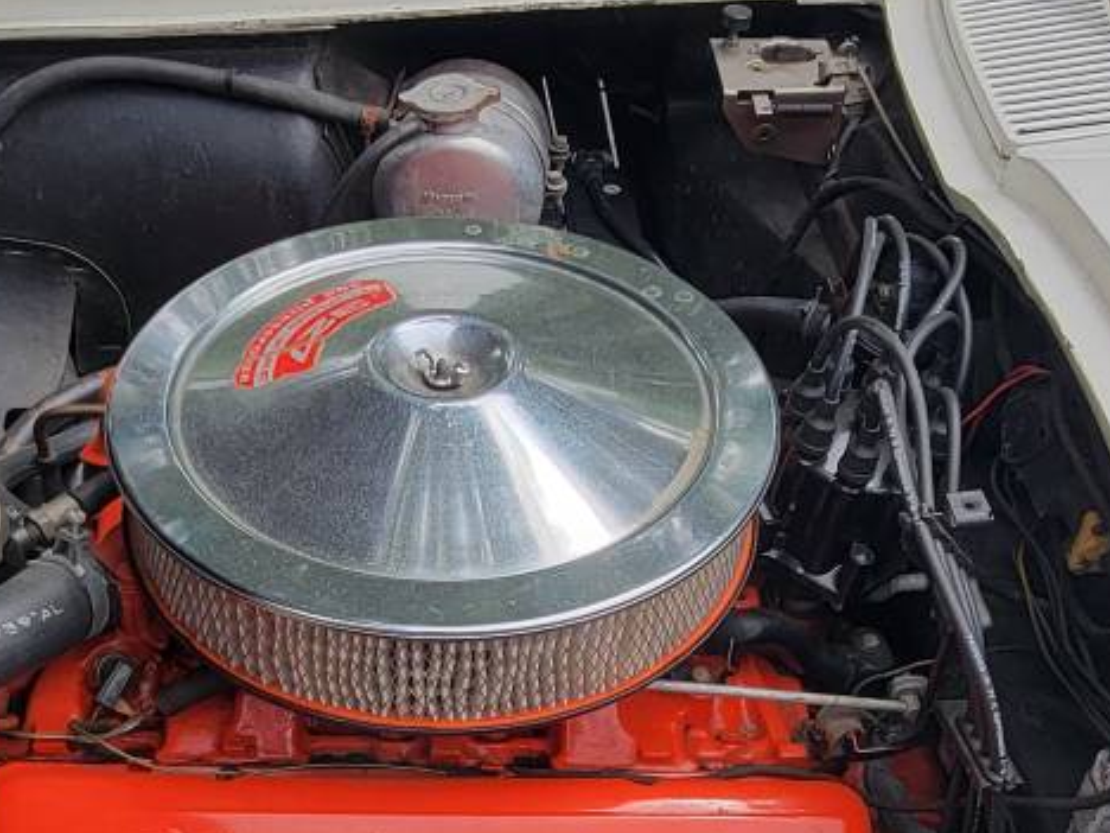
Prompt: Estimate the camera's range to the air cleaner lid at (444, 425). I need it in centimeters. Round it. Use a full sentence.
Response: The range from the camera to the air cleaner lid at (444, 425) is 112 cm.

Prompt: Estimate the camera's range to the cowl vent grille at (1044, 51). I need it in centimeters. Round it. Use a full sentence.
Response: The range from the camera to the cowl vent grille at (1044, 51) is 138 cm.

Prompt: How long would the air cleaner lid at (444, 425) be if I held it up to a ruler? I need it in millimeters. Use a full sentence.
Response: A ruler laid along the air cleaner lid at (444, 425) would read about 340 mm.

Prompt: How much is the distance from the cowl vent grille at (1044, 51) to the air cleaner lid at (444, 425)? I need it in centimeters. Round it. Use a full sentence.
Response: Measured point to point, the cowl vent grille at (1044, 51) and the air cleaner lid at (444, 425) are 53 cm apart.

